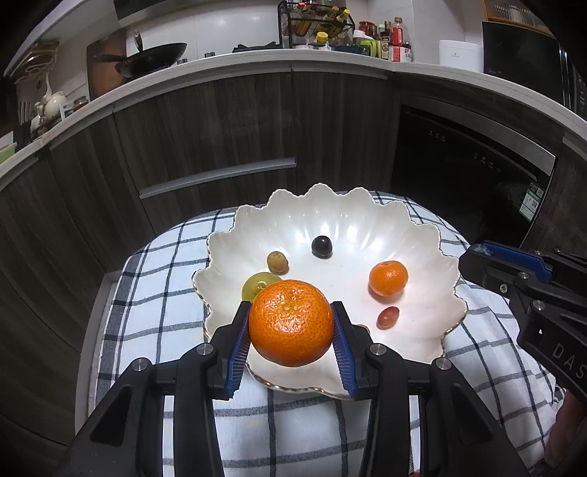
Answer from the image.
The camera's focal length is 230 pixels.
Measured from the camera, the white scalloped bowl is 31.1 cm away.
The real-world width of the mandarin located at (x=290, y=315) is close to 4.0 cm.
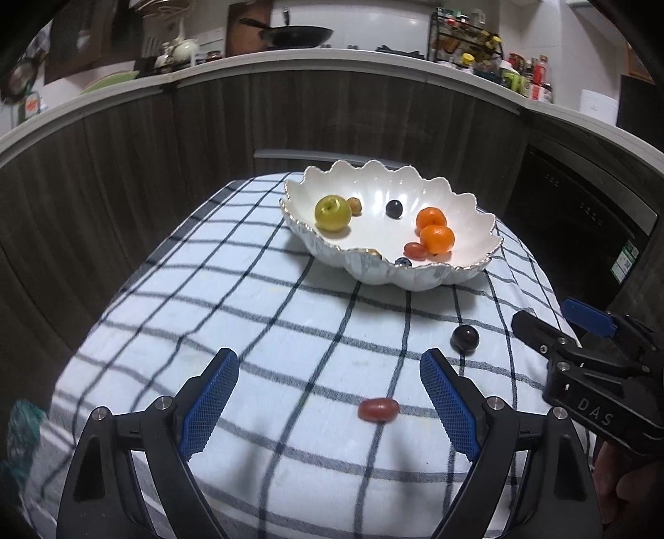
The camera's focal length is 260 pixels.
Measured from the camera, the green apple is 31.1 cm away.
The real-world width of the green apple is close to 4.7 cm.
